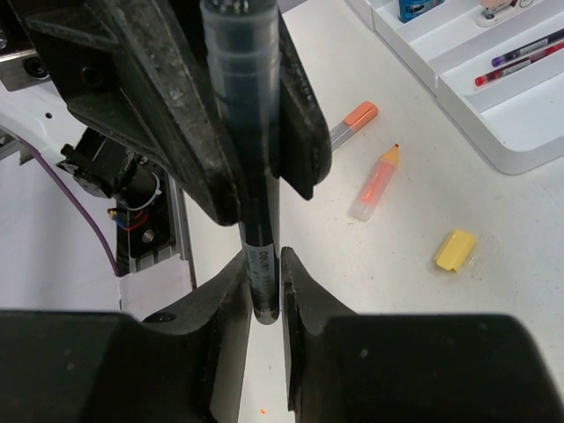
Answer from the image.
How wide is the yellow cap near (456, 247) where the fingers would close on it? About 2.4 cm.
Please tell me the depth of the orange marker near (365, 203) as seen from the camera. About 38.5 cm.
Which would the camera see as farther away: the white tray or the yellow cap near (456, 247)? The white tray.
